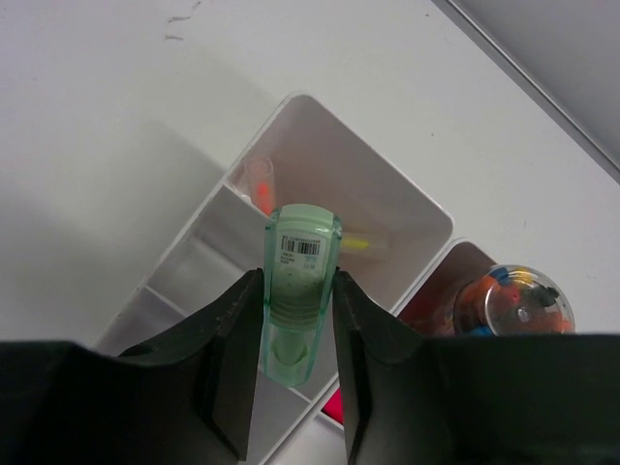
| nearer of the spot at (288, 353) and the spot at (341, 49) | The spot at (288, 353). |
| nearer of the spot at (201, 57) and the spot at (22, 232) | The spot at (22, 232). |
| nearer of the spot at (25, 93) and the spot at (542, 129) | The spot at (25, 93). |
